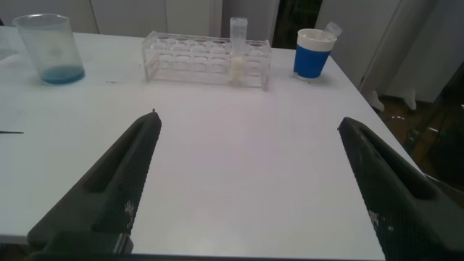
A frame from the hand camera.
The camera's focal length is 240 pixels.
Query: Please determine how far apart the cup near (44, 29) and the test tube near (239, 22) are. (Unit: cm)
Result: 31.5 cm
Query: Compute the real length of the cup near (44, 29). (Unit: cm)
Result: 11.8 cm
Query: Depth of the test tube near (239, 22) from the viewer (cm)?
Result: 40.5 cm
